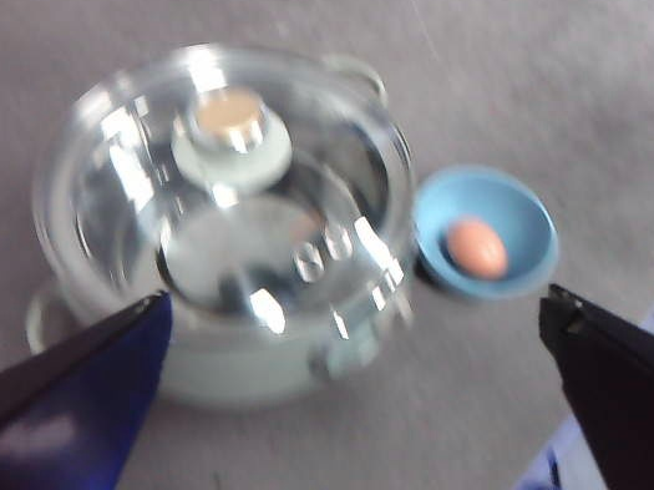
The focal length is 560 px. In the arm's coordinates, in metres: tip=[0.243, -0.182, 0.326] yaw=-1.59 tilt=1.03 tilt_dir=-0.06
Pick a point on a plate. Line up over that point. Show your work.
Plate: pixel (505, 274)
Going straight down, the gripper lands: below the image
Offset right in the image: about 0.144 m
Offset up in the image: about 0.178 m
Image right, in the arm's axes = (cos(yaw), sin(yaw)) = (cos(-1.59), sin(-1.59)) = (-0.019, -1.000)
Image up, in the arm's axes = (-sin(yaw), cos(yaw)) = (1.000, -0.019)
Move = offset right * image right + offset up * image up = 0.144 * (-0.019, -1.000) + 0.178 * (1.000, -0.019) = (0.175, -0.147) m
Goal = tip + move = (0.243, -0.182) + (0.175, -0.147) = (0.418, -0.329) m
Length of the move = sqrt(0.175^2 + (-0.147)^2) = 0.229 m
Already lined up (within 0.02 m)? 0.229 >= 0.02, so no
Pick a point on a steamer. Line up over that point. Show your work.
Steamer: pixel (224, 352)
Going straight down, the gripper lands: below the image
Offset right in the image: about -0.060 m
Offset up in the image: about 0.063 m
Image right, in the arm's axes = (cos(yaw), sin(yaw)) = (cos(-1.59), sin(-1.59)) = (-0.019, -1.000)
Image up, in the arm's axes = (-sin(yaw), cos(yaw)) = (1.000, -0.019)
Move = offset right * image right + offset up * image up = -0.060 * (-0.019, -1.000) + 0.063 * (1.000, -0.019) = (0.064, 0.059) m
Goal = tip + move = (0.243, -0.182) + (0.064, 0.059) = (0.307, -0.123) m
Length of the move = sqrt(0.064^2 + 0.059^2) = 0.087 m
Already lined up (within 0.02 m)? 0.087 >= 0.02, so no
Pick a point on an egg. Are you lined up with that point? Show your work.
Egg: pixel (477, 248)
Going straight down, the gripper lands: below the image
Offset right in the image: about 0.120 m
Offset up in the image: about 0.195 m
Image right, in the arm's axes = (cos(yaw), sin(yaw)) = (cos(-1.59), sin(-1.59)) = (-0.019, -1.000)
Image up, in the arm's axes = (-sin(yaw), cos(yaw)) = (1.000, -0.019)
Move = offset right * image right + offset up * image up = 0.120 * (-0.019, -1.000) + 0.195 * (1.000, -0.019) = (0.193, -0.124) m
Goal = tip + move = (0.243, -0.182) + (0.193, -0.124) = (0.436, -0.306) m
Length of the move = sqrt(0.193^2 + (-0.124)^2) = 0.229 m
Lined up (within 0.02 m)? 0.229 >= 0.02, so no
